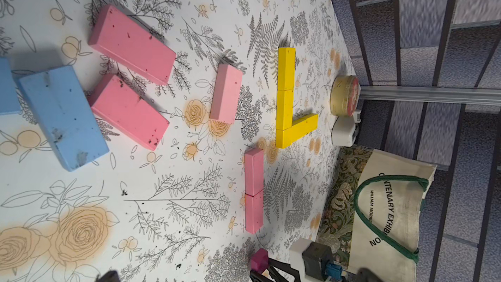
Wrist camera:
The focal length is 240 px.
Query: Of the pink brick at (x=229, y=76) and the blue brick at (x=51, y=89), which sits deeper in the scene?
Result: The pink brick.
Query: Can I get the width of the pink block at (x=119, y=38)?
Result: 3.1cm.
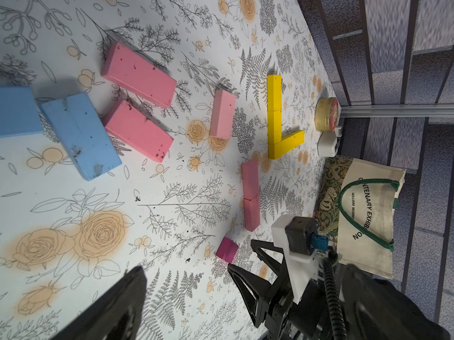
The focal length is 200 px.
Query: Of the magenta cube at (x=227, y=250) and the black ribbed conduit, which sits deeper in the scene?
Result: The magenta cube.
